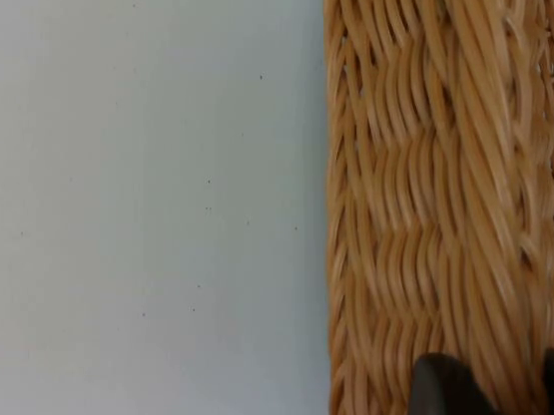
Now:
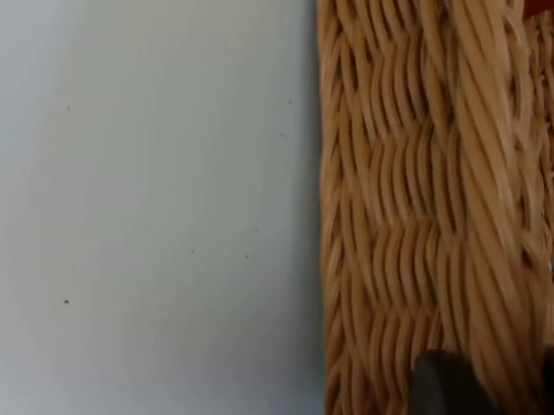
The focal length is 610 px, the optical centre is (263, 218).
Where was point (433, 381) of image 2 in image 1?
on the gripper
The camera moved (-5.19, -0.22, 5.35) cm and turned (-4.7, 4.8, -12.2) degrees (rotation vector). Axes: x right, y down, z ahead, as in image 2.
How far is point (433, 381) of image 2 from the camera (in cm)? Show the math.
Match in image 1: it moves with the camera, so can't triangulate
Depth ≈ 10.3 cm
